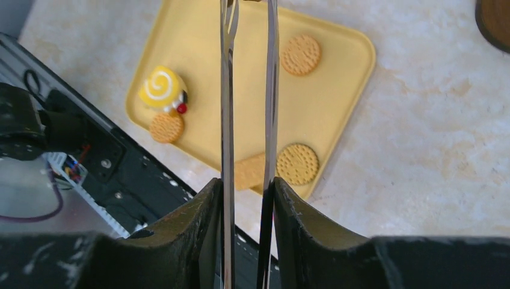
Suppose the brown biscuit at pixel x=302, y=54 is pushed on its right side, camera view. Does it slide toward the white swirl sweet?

yes

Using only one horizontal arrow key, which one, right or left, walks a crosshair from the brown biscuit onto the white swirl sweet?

left

